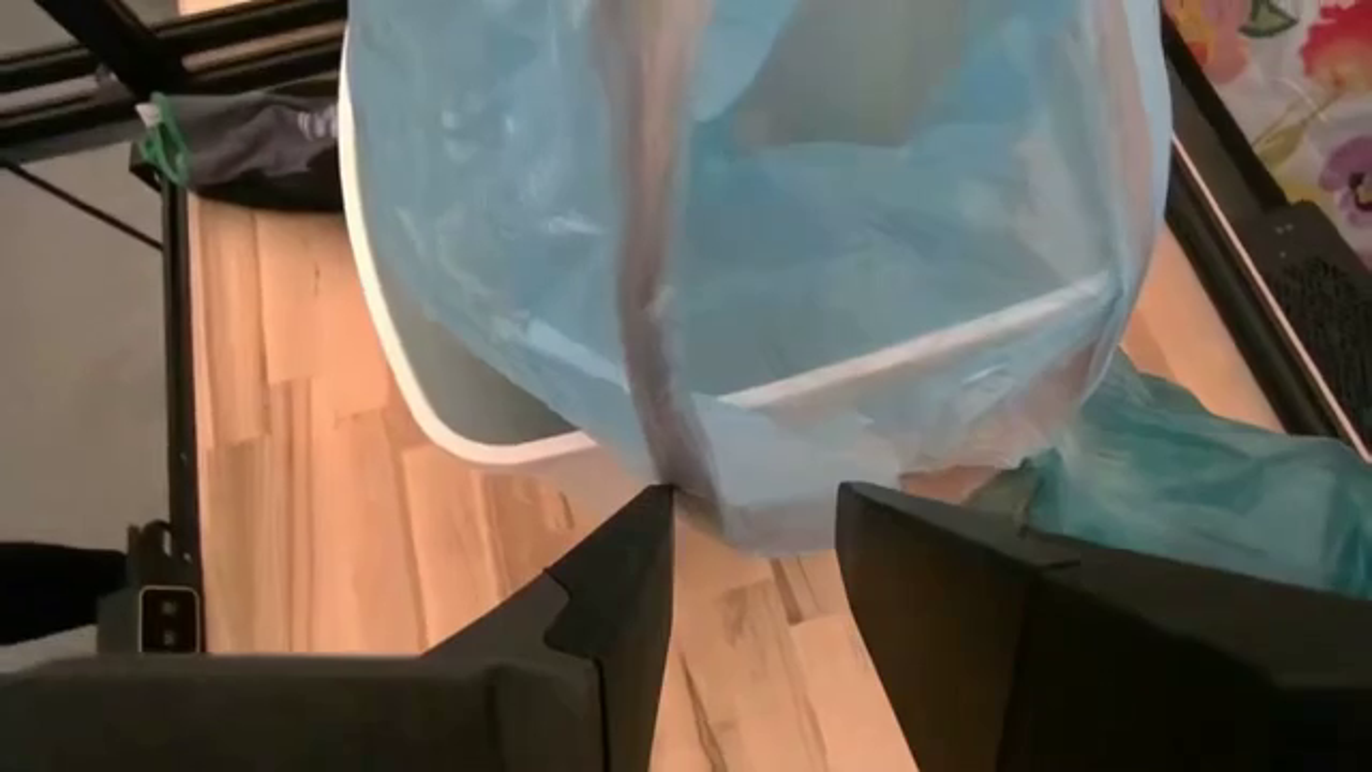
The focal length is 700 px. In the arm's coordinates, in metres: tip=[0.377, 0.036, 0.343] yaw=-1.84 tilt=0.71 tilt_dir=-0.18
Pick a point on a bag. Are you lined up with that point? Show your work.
Bag: at (903, 131)
Going straight down, the gripper lands at: (744, 612)
Gap right in the picture ≈ 0.054 m
Gap up in the picture ≈ 0.139 m
Picture right, in the arm's axes = (cos(yaw), sin(yaw)) = (cos(-1.84), sin(-1.84)) = (-0.266, -0.964)
Picture up, in the arm's axes = (-sin(yaw), cos(yaw)) = (0.964, -0.266)
Move = gap right × picture right + gap up × picture up = 0.054 × (-0.266, -0.964) + 0.139 × (0.964, -0.266) = (0.120, -0.089) m
Goal = tip + move = (0.377, 0.036) + (0.120, -0.089) = (0.497, -0.053) m
Length of the move = √(0.120² + (-0.089)²) = 0.149 m
Lined up (within 0.02 m)? 0.149 ≥ 0.02, so no
